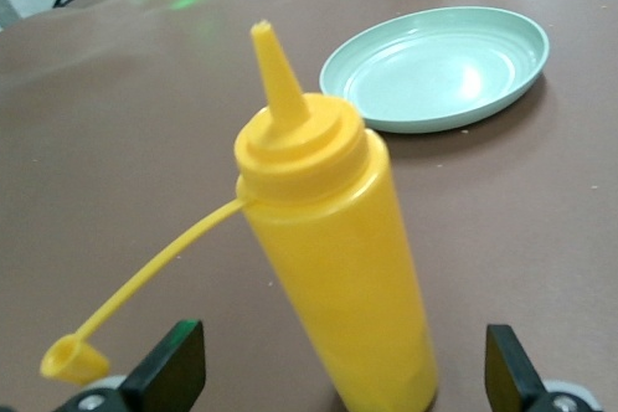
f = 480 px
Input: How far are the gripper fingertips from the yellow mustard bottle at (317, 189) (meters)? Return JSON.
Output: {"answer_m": 0.065}
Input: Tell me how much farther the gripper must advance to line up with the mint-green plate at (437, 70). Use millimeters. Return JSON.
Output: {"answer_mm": 289}
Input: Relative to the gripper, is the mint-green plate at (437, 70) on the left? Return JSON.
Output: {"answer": false}
